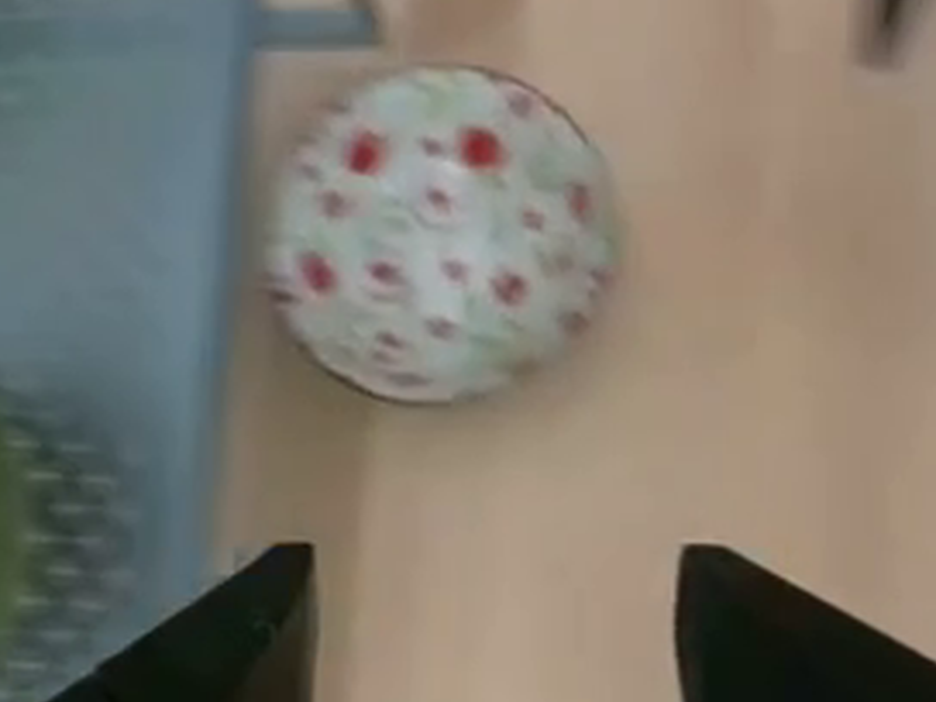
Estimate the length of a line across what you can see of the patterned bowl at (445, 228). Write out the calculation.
Real span ≈ 12.1 cm
Edge pixels: (273, 235), (614, 235)
Span in the image = 614 - 273 = 341 px
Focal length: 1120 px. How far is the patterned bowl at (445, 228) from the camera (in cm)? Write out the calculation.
Distance from the camera = focal length × real span / span in the image = 1120 × 12.1 / 341 = 39.7 cm
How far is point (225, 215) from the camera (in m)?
0.30
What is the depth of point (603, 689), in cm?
40.3
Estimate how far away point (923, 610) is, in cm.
38.4
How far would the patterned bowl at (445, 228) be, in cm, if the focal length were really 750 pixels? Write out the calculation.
Distance from the camera = focal length × real span / span in the image = 750 × 12.1 / 341 = 26.6 cm
